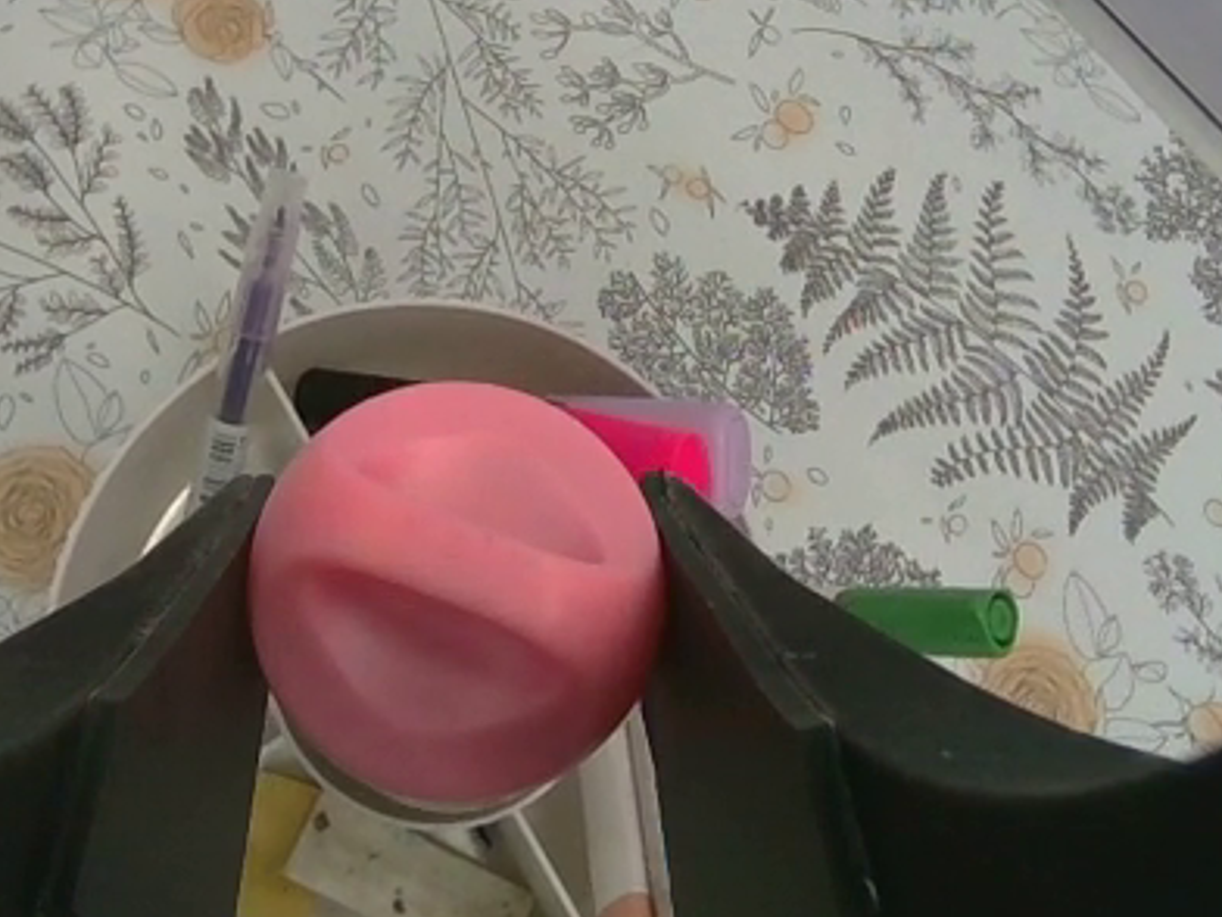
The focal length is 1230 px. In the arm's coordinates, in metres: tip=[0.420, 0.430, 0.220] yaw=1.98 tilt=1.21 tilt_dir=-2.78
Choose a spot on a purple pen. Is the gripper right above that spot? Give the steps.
Purple pen: pixel (272, 238)
Spot straight below the gripper: (460, 504)
Offset right in the image ≈ -0.028 m
Offset up in the image ≈ 0.070 m
Image right, in the arm's axes = (cos(yaw), sin(yaw)) = (cos(1.98), sin(1.98)) = (-0.398, 0.917)
Image up, in the arm's axes = (-sin(yaw), cos(yaw)) = (-0.917, -0.398)
Move = offset right × image right + offset up × image up = -0.028 × (-0.398, 0.917) + 0.070 × (-0.917, -0.398) = (-0.053, -0.054) m
New position = tip + move = (0.420, 0.430) + (-0.053, -0.054) = (0.367, 0.376) m
Distance to move = √((-0.053)² + (-0.054)²) = 0.076 m
Lined up (within 0.02 m)? 0.076 ≥ 0.02, so no
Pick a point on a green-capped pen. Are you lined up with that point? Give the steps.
Green-capped pen: pixel (939, 622)
Spot straight below the gripper: (460, 504)
Offset right in the image ≈ 0.091 m
Offset up in the image ≈ -0.007 m
Image right, in the arm's axes = (cos(yaw), sin(yaw)) = (cos(1.98), sin(1.98)) = (-0.398, 0.917)
Image up, in the arm's axes = (-sin(yaw), cos(yaw)) = (-0.917, -0.398)
Move = offset right × image right + offset up × image up = 0.091 × (-0.398, 0.917) + (-0.007) × (-0.917, -0.398) = (-0.030, 0.086) m
New position = tip + move = (0.420, 0.430) + (-0.030, 0.086) = (0.390, 0.516) m
Distance to move = √((-0.030)² + 0.086²) = 0.091 m
Lined up (within 0.02 m)? 0.091 ≥ 0.02, so no
